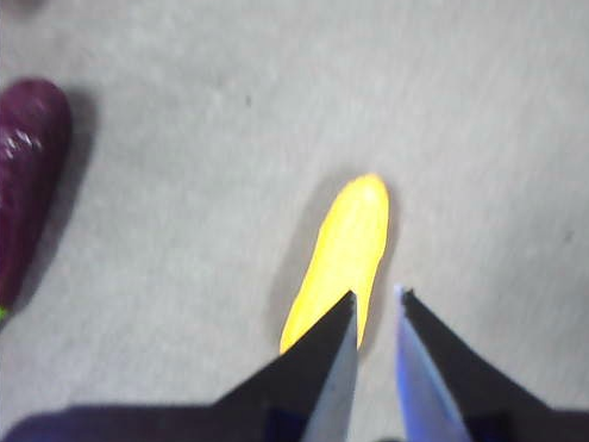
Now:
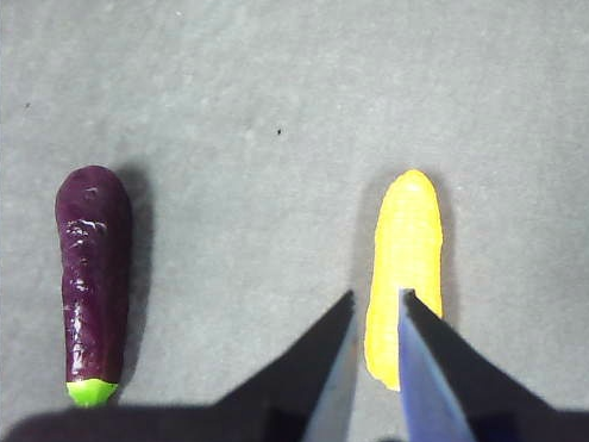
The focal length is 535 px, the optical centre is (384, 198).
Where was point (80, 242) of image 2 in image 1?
[10, 155]
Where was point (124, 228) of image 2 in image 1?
[59, 152]
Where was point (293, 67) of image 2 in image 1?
[279, 43]
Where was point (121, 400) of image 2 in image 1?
[8, 328]
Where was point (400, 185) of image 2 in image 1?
[357, 188]
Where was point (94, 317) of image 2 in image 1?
[3, 237]
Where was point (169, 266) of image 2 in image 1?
[96, 204]
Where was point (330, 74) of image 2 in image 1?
[314, 61]
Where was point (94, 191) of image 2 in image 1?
[39, 107]
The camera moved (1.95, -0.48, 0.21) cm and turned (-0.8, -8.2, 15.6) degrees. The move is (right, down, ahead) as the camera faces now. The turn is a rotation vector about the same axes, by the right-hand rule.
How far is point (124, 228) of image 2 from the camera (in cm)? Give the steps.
Match in image 1: (59, 152)
Lens distortion: small
With the camera's turn undone = (59, 152) rotated by (0.8, 8.2, -15.6) degrees = (154, 221)
Disparity in x = 154 − 124 = 30 px
Pixels from centre = 154 − 384 = -230 px
Depth = (focal length × move right − pixels from centre × move ahead) / disparity = (535 × 1.95 − (-230) × 0.21) / 30 = (1043.25 − (-48.3)) / 30 = 1091.55 / 30 = 36.4 cm
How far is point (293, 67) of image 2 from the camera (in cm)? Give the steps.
Match in image 1: (279, 43)
Lens distortion: small
With the camera's turn undone = (279, 43) rotated by (0.8, 8.2, -15.6) degrees = (318, 62)
Disparity in x = 318 − 293 = 25 px
Pixels from centre = 318 − 384 = -66 px
Depth = (focal length × move right − pixels from centre × move ahead) / disparity = (535 × 1.95 − (-66) × 0.21) / 25 = (1043.25 − (-13.86)) / 25 = 1057.11 / 25 = 42.3 cm
